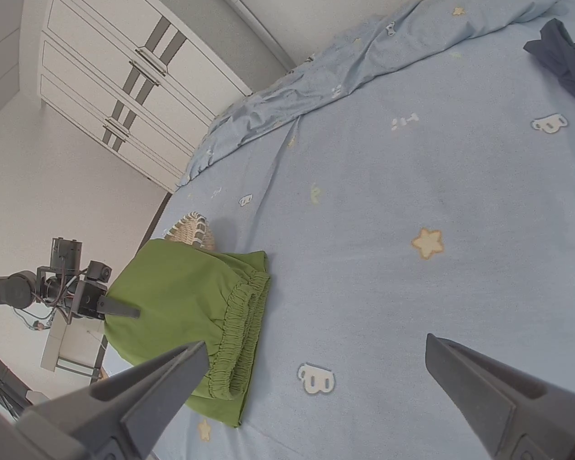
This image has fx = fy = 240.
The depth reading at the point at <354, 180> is 36.3 cm.
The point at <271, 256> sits 40.5 cm from the camera.
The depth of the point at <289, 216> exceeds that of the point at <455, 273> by 23.2 cm.
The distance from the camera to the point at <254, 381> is 29.4 cm.
